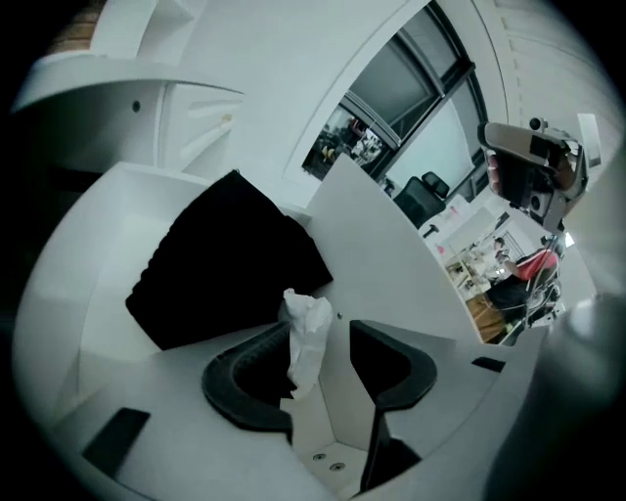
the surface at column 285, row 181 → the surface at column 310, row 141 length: 37.3 centimeters
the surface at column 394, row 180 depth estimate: 177.6 centimeters
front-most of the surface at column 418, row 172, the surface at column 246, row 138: the surface at column 246, row 138
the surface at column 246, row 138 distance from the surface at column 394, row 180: 182.4 centimeters
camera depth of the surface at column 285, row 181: 114.0 centimeters
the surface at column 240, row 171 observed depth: 96.0 centimeters
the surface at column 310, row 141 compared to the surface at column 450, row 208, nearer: the surface at column 310, row 141
